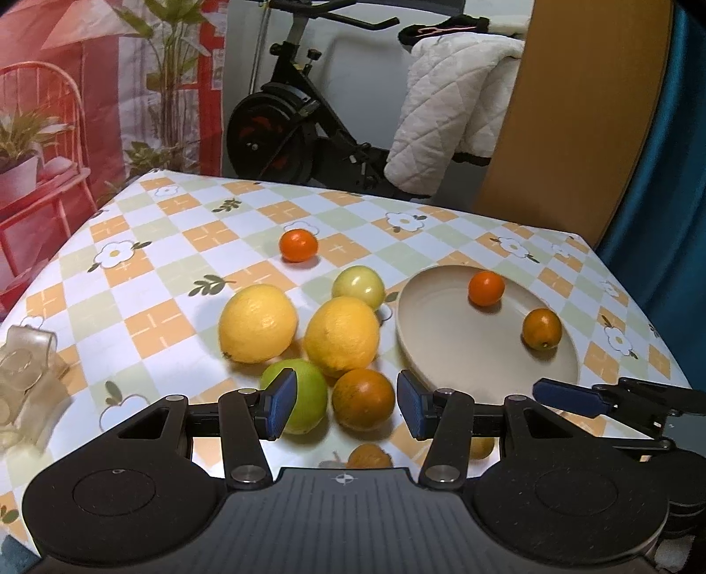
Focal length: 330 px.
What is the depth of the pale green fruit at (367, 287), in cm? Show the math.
Real span ~ 4.6 cm
Opposite edges: (336, 277), (385, 294)
Span in pixels = sqrt((385 - 336)**2 + (294 - 277)**2) = 52 px
Depth = focal length * real span / span in pixels = 330 * 4.6 / 52 = 29.2 cm
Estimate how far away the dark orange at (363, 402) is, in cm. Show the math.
Real span ~ 4.2 cm
Opposite edges: (363, 368), (363, 432)
Span in pixels = 432 - 368 = 64 px
Depth = focal length * real span / span in pixels = 330 * 4.2 / 64 = 21.7 cm
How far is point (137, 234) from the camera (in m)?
0.350
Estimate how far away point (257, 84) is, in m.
1.284
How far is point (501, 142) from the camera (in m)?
0.584
